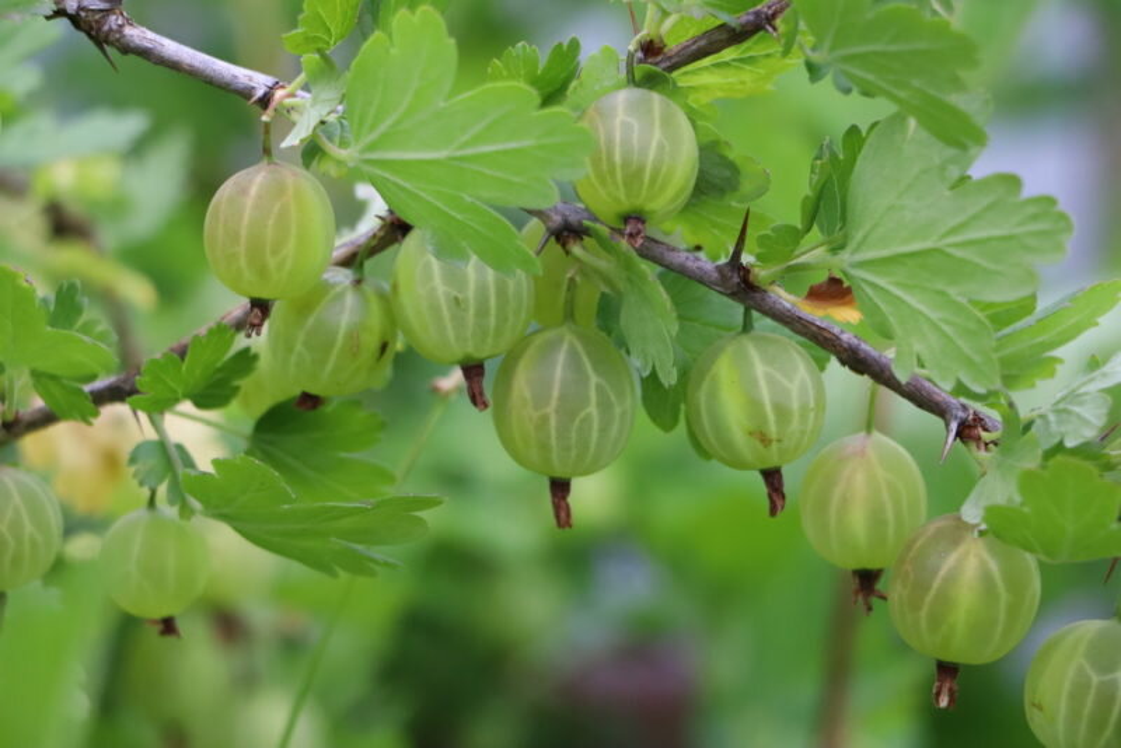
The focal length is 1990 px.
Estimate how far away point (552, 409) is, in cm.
22.5
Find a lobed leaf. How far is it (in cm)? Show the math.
Position in the image: (456, 142)
Opposite edges: (363, 49), (537, 265)
Span in pixels = √((537 − 363)² + (265 − 49)²) = 277 px
Real span ≈ 3.0 cm
Depth = focal length × real span / span in pixels = 1990 × 3.0 / 277 = 21.6 cm
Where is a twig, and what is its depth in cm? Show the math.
Position in the image: (791, 321)
Opposite edges: (530, 212), (996, 430)
Span in pixels = √((996 − 530)² + (430 − 212)²) = 514 px
Real span ≈ 5.9 cm
Depth = focal length × real span / span in pixels = 1990 × 5.9 / 514 = 22.8 cm
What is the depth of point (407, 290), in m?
0.23
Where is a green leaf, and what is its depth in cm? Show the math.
Position in the image: (940, 250)
Opposite edges: (898, 115), (982, 390)
Span in pixels = √((982 − 898)² + (390 − 115)²) = 288 px
Real span ≈ 3.1 cm
Depth = focal length × real span / span in pixels = 1990 × 3.1 / 288 = 21.4 cm
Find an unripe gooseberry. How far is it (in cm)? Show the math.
Position in the image: (564, 406)
Opposite edges: (558, 525), (569, 322)
Span in pixels = √((569 − 558)² + (525 − 322)²) = 203 px
Real span ≈ 2.3 cm
Depth = focal length × real span / span in pixels = 1990 × 2.3 / 203 = 22.5 cm
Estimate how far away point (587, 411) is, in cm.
22.6
